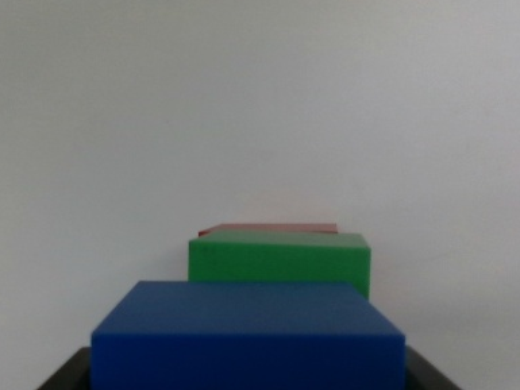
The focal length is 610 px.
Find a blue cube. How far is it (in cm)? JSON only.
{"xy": [247, 382], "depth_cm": 10.7}
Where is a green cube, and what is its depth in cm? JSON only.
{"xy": [280, 266], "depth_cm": 16.7}
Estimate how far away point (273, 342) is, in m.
0.106
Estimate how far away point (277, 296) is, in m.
0.142
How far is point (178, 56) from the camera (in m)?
0.263
